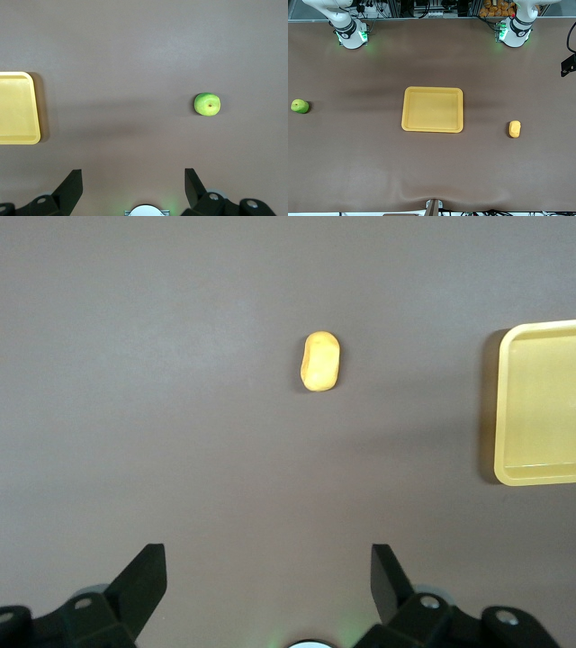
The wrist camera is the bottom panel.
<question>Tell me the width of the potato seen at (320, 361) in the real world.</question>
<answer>About 0.059 metres</answer>
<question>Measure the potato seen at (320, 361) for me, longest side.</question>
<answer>About 0.093 metres</answer>
